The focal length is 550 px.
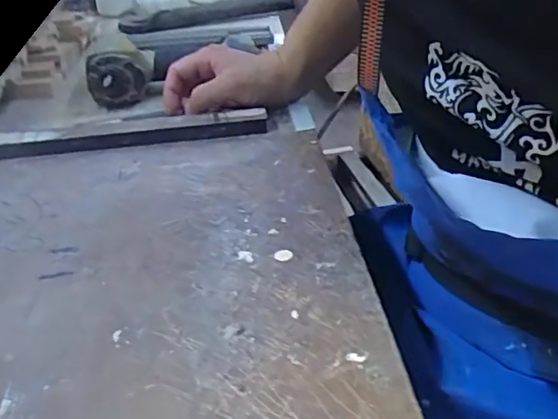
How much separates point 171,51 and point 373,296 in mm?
449

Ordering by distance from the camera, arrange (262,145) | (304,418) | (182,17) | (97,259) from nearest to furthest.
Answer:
(304,418) → (97,259) → (262,145) → (182,17)

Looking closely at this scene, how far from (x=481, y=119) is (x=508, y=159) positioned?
35 millimetres

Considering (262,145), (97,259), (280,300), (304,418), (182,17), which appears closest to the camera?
(304,418)

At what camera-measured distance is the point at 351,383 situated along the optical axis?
28.5 cm

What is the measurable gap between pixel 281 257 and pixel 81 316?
0.133m

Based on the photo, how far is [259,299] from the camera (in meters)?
0.343

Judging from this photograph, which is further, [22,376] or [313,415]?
[22,376]

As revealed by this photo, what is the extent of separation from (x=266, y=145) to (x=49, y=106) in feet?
0.924

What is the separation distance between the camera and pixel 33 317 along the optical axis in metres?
0.325

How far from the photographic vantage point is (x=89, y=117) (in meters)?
0.600

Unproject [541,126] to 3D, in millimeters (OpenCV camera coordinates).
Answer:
(133, -42, 279)

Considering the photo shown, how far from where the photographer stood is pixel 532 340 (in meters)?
0.357

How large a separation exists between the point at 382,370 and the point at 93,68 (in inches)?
17.72

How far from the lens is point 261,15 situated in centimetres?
87.4

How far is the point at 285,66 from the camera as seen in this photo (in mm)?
551

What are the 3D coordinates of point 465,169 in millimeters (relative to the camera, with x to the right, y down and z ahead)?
(122, -26, 358)

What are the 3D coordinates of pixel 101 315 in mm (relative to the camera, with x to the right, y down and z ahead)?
(-109, 65, 337)

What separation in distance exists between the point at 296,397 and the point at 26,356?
0.156 metres

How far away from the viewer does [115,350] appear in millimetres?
313

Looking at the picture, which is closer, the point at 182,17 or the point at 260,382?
the point at 260,382

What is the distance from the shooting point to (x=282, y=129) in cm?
53.7

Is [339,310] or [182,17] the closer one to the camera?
[339,310]
